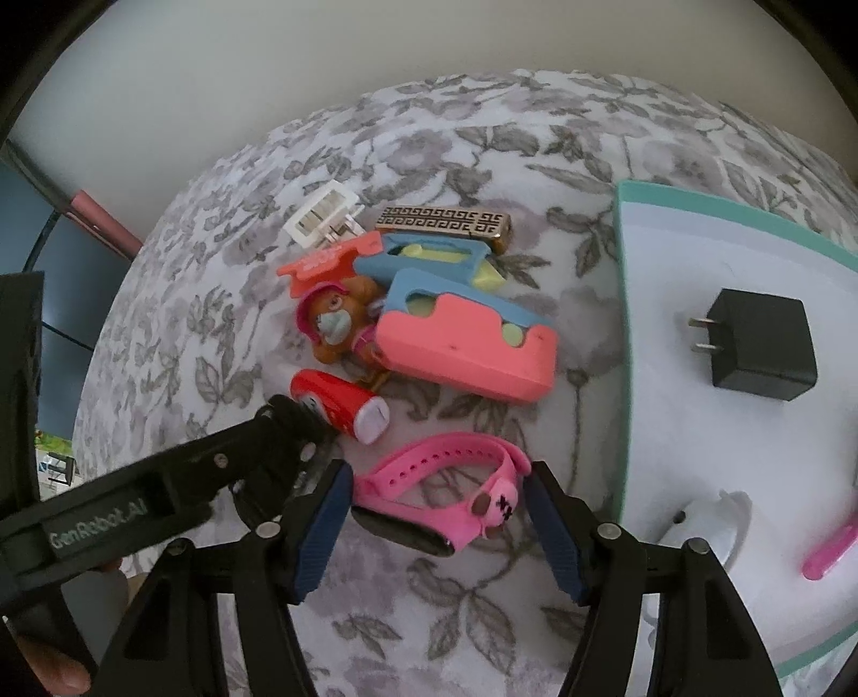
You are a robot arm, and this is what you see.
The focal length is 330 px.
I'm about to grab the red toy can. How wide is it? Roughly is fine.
0.02 m
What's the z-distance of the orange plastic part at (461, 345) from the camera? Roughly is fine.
0.12 m
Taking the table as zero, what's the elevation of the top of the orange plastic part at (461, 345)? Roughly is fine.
0.05 m
